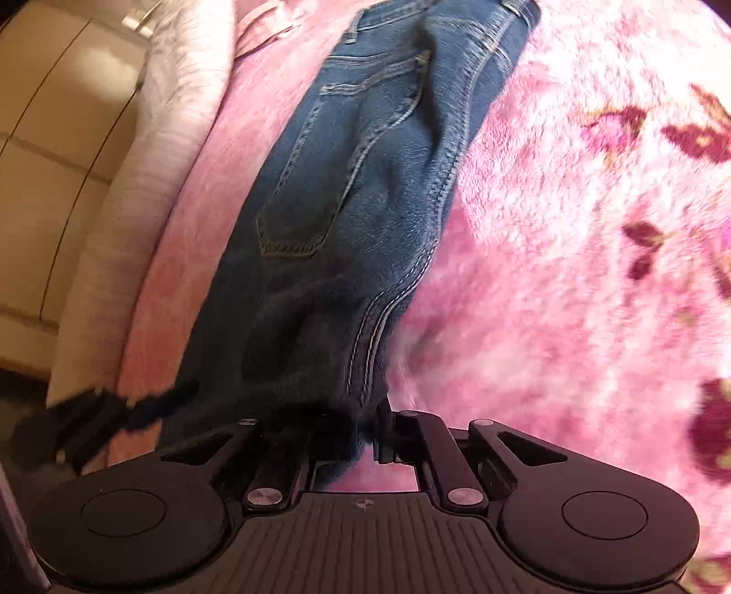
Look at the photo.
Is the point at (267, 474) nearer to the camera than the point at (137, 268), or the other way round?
The point at (267, 474)

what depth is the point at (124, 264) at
522 mm

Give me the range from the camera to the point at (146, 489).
52 mm

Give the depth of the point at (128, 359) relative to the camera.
546 mm

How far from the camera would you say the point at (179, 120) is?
519 mm

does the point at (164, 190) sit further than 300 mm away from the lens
Yes

